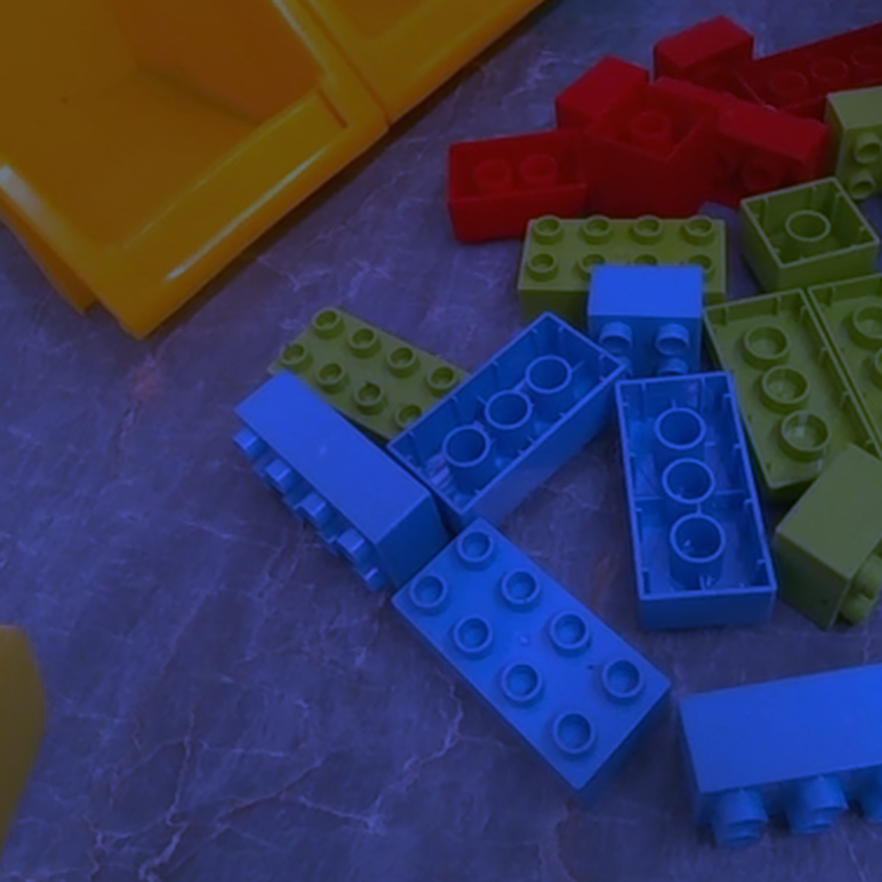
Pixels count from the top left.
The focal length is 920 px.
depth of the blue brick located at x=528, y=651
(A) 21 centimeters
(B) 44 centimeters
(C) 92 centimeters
A
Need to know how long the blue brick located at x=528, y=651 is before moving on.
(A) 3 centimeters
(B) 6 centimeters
B
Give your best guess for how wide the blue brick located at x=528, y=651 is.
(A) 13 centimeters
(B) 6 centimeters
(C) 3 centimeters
C
